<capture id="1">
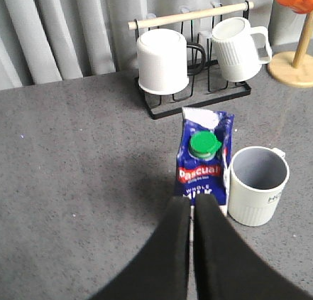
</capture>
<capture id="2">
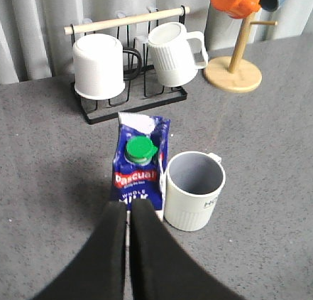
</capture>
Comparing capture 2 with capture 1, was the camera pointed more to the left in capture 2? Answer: no
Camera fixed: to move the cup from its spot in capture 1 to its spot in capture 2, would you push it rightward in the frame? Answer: no
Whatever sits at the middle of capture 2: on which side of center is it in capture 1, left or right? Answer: right
